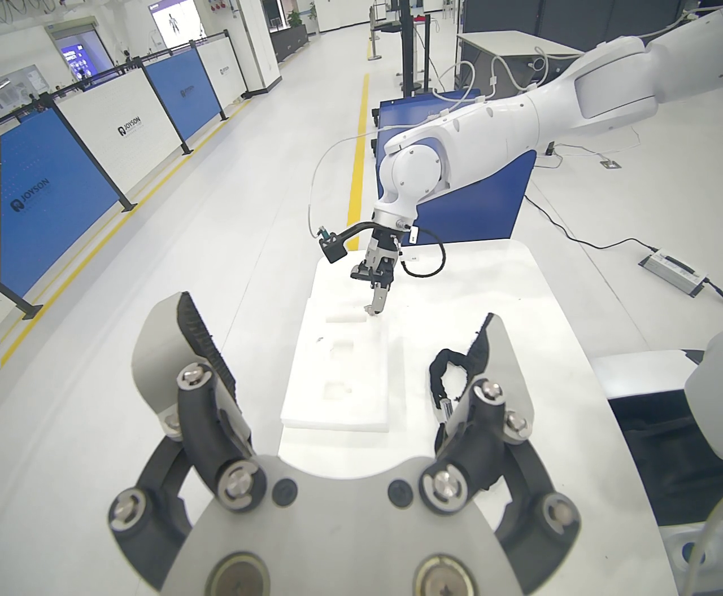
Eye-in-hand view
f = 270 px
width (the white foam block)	7.7 in
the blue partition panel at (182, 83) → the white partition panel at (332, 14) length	195.9 in
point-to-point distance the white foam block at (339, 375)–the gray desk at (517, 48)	105.0 in
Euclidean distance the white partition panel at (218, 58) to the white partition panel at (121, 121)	107.3 in
